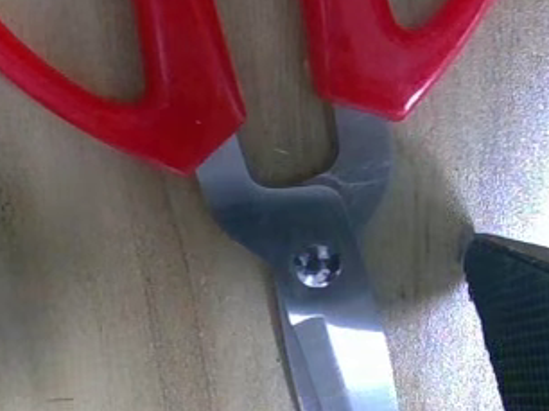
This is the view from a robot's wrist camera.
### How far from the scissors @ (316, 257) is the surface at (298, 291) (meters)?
0.006 m

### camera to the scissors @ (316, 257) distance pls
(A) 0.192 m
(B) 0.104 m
B

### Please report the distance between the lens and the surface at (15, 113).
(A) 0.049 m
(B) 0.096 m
B

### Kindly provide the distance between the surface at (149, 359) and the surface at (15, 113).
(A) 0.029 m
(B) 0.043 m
B

